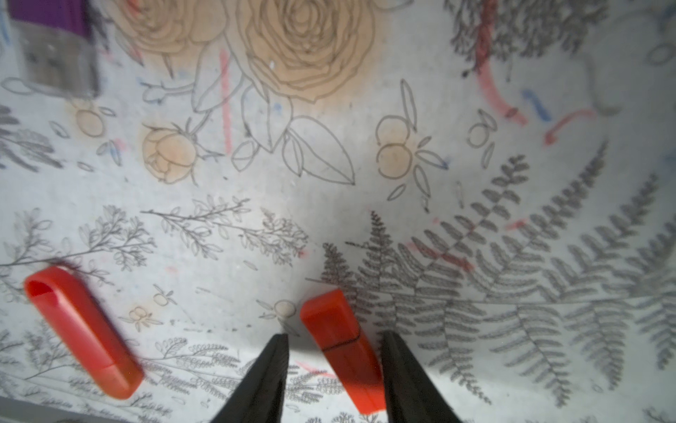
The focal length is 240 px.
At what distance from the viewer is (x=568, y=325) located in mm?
88

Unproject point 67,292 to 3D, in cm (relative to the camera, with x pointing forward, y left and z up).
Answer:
(9.3, 10.5, -3.0)

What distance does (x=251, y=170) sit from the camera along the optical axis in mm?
77

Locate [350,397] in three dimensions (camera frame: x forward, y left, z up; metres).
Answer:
(0.099, -0.007, -0.073)

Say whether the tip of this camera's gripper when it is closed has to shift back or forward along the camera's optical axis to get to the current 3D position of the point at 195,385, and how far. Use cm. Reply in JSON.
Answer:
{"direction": "forward", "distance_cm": 1.9}

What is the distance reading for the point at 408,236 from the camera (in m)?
0.081

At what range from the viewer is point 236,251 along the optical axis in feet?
0.288

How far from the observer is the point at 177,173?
3.13 inches

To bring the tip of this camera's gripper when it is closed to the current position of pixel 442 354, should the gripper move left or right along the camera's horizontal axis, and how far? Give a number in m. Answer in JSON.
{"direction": "right", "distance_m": 0.043}

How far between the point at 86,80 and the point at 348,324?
0.110 meters

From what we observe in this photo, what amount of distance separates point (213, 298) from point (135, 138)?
60mm

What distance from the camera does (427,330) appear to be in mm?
93

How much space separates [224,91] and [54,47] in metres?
0.044

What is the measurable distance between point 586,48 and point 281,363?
0.126 m

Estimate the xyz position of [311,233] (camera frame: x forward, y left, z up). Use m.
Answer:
(0.083, 0.008, -0.007)

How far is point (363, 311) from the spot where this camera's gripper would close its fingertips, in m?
0.018

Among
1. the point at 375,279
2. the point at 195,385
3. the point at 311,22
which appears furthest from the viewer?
the point at 195,385

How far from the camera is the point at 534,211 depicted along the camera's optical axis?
75 millimetres

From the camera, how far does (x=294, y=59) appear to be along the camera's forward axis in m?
0.066

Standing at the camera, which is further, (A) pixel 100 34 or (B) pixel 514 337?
(B) pixel 514 337

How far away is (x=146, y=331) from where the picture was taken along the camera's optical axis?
0.105 metres

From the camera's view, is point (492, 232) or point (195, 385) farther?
point (195, 385)

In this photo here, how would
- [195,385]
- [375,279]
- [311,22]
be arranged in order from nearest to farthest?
1. [311,22]
2. [375,279]
3. [195,385]

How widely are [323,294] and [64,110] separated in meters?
0.102

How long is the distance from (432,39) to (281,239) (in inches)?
2.82

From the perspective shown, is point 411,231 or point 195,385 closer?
point 411,231

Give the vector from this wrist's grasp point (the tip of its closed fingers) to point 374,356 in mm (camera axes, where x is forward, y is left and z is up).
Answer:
(1, -16, -4)
